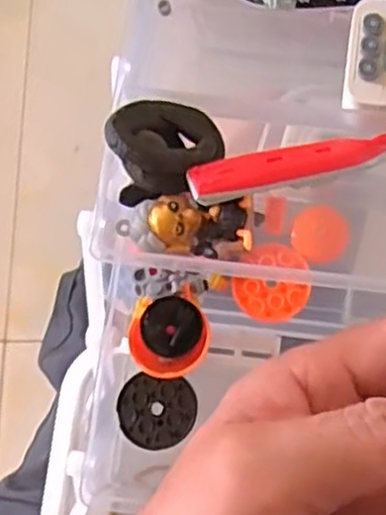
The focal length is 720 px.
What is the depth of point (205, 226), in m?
0.241
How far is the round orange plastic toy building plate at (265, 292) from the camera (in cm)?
29.0
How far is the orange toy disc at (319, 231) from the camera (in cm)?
29.6
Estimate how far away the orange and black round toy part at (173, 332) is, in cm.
27.5
